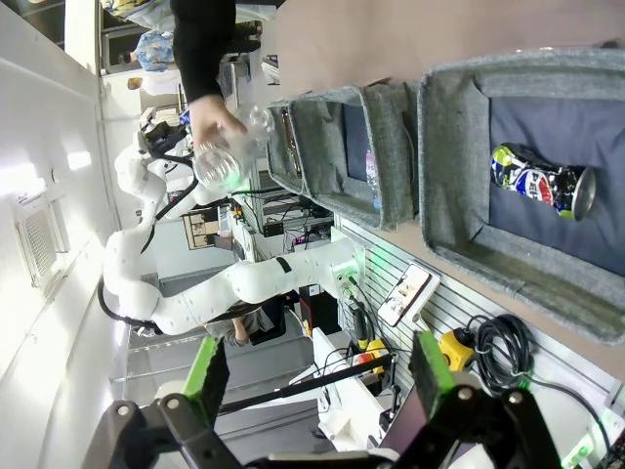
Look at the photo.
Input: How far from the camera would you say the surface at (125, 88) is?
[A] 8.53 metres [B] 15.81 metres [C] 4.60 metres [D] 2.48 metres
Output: [C] 4.60 metres
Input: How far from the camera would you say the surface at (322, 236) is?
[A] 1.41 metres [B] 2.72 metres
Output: [B] 2.72 metres
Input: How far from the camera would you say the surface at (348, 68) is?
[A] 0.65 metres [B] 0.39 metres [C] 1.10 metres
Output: [A] 0.65 metres
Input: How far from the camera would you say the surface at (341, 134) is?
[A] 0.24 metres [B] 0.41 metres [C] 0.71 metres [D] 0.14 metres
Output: [C] 0.71 metres
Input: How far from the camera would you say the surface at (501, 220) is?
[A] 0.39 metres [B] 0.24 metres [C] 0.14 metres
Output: [A] 0.39 metres
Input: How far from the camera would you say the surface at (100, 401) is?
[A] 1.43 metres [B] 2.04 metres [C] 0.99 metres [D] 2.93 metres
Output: [D] 2.93 metres
